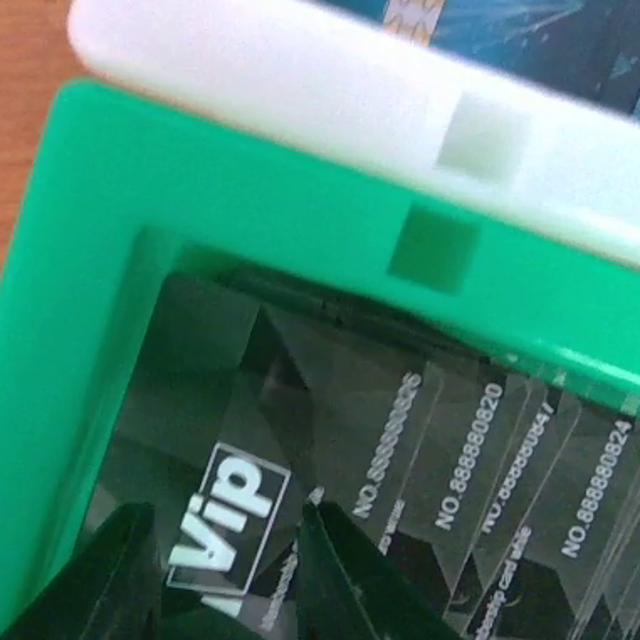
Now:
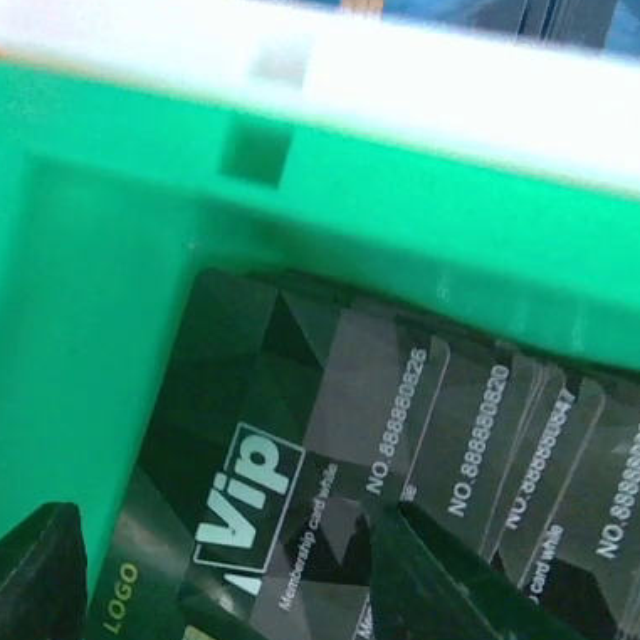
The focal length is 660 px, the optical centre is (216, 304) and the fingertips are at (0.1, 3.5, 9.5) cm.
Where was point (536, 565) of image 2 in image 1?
[505, 564]
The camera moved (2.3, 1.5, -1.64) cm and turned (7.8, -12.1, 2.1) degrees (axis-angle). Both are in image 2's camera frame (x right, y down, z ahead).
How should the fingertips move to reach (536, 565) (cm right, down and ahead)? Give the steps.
Match in image 1: (505, 564)
Lens distortion: small
Without the rotation = (505, 564) rotated by (-7.8, 12.1, -2.1) degrees = (735, 704)
Parallax in x = 735 − 536 = 199 px
Pixels from centre = 735 − 216 = 519 px
Depth = (focal length × move right − pixels from centre × move ahead) / parallax = (660 × 2.3 − 519 × (-1.64)) / 199 = (1518 − (-851.16)) / 199 = 2369.16 / 199 = 11.9 cm
Right of the camera ≈ 5.9 cm
Down from the camera ≈ 4.8 cm
From the fingertips = (right, down, depth) − fingertips = (5.9, 4.8, 11.9) − (0.1, 3.5, 9.5) = (5.8, 1.3, 2.4) cm
If I closed now, would that point be between the fingertips? no
